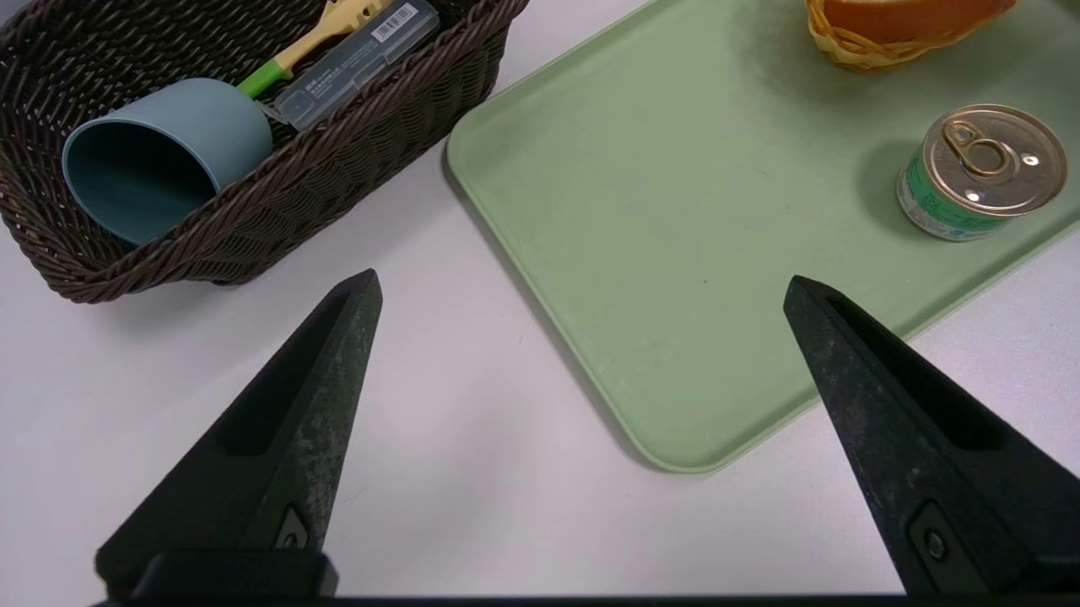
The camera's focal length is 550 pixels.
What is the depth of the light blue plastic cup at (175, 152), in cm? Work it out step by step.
True span: about 10.9 cm
Edge pixels: (77, 202), (259, 110)
Span in pixels = sqrt((259 - 77)^2 + (202 - 110)^2) = 204 px
Depth = focal length * true span / span in pixels = 550 * 10.9 / 204 = 29.4 cm
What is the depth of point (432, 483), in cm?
30.7
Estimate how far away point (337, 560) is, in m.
0.30
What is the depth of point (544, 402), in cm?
31.2
